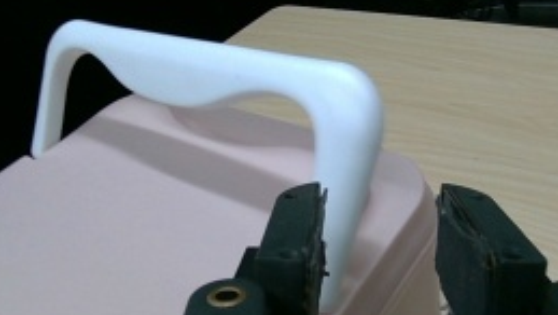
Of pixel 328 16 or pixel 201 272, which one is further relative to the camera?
pixel 328 16

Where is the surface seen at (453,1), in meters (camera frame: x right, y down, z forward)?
(0.711, -0.636, 1.874)

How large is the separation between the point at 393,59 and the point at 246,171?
391 mm

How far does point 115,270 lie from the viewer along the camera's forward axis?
0.601ft

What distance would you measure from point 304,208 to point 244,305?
0.027 metres

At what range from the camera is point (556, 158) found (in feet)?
1.163

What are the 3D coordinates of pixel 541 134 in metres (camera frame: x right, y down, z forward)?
(0.226, -0.020, 0.381)

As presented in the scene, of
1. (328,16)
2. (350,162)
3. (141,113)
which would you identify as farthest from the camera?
(328,16)

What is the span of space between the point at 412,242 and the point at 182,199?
9.7 cm

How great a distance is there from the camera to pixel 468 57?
504 mm

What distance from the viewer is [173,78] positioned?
0.649 feet

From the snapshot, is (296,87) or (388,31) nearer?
(296,87)

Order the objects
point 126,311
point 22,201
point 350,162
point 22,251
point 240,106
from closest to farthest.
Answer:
point 350,162 → point 126,311 → point 22,251 → point 22,201 → point 240,106

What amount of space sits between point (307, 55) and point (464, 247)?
0.553 meters

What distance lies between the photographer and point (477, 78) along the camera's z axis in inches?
18.46

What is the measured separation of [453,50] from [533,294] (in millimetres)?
504

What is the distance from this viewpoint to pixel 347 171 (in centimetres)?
13.5

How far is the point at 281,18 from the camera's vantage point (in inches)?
28.62

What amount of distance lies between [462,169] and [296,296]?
34.1 centimetres

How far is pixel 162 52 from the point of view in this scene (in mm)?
199

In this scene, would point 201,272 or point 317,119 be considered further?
point 201,272

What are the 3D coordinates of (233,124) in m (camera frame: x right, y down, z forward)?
(-0.021, -0.016, 0.232)

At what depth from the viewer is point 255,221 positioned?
0.593 ft
